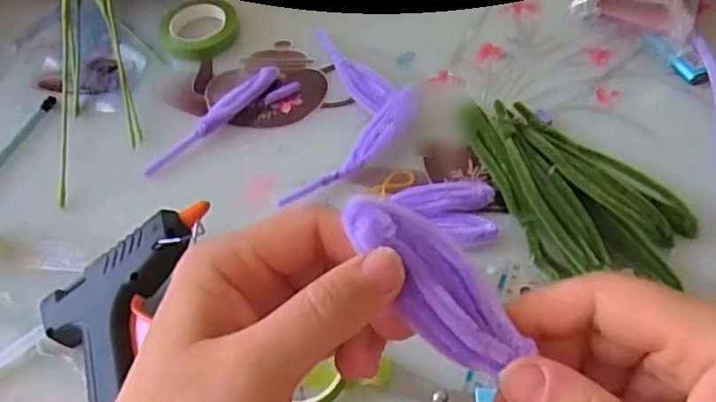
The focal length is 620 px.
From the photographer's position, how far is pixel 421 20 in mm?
532

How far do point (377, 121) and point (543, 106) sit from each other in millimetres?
125

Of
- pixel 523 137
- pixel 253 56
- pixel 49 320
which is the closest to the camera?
pixel 49 320

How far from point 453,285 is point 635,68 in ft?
1.161

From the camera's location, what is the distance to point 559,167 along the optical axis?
39.7 cm

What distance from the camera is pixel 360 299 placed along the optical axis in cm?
18.6

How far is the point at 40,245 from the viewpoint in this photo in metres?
0.419

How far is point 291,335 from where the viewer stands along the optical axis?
0.579ft

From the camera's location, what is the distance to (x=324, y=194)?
0.419m

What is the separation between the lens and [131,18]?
55.8 cm

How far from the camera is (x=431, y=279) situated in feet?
0.633

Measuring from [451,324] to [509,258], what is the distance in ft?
0.646

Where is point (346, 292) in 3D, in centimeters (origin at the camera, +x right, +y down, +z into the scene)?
(-0.4, 2.7, 18.3)

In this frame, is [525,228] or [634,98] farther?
[634,98]

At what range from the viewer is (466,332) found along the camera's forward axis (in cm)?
19.1

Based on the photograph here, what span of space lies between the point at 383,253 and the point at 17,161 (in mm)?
386

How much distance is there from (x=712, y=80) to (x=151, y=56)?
1.449ft

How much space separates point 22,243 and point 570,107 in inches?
15.68

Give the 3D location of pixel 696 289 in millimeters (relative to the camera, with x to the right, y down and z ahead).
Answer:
(195, 51, 355)

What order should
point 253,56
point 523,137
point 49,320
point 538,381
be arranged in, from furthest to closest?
point 253,56 → point 523,137 → point 49,320 → point 538,381

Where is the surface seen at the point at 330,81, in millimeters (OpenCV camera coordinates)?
(-22, -95, 488)

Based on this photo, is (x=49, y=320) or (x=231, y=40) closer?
(x=49, y=320)
